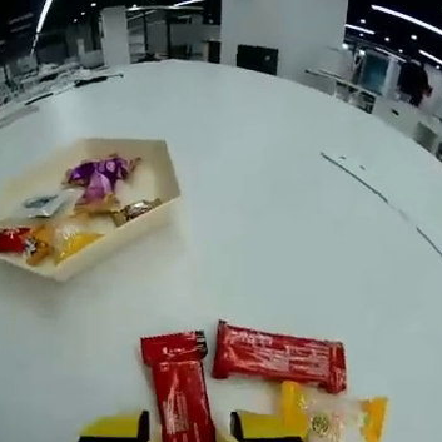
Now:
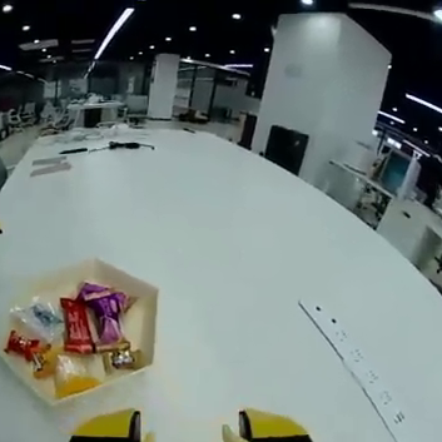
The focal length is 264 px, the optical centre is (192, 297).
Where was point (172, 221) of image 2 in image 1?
[160, 111]
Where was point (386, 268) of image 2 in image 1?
[392, 139]
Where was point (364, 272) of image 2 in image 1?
[373, 139]
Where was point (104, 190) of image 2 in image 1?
[81, 110]
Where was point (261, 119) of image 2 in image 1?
[224, 43]
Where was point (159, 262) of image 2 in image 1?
[157, 137]
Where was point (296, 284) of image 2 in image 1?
[310, 141]
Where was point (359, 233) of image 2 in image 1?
[355, 113]
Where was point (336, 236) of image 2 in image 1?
[333, 113]
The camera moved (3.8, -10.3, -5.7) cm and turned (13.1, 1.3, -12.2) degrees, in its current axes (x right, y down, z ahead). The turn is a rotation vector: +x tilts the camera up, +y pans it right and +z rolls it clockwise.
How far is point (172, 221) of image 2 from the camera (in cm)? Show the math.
In image 1: (160, 111)
Lens distortion: too large to triangulate
Depth ≈ 55.2 cm
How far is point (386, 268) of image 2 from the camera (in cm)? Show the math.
In image 1: (392, 139)
Lens distortion: too large to triangulate
Depth ≈ 57.9 cm
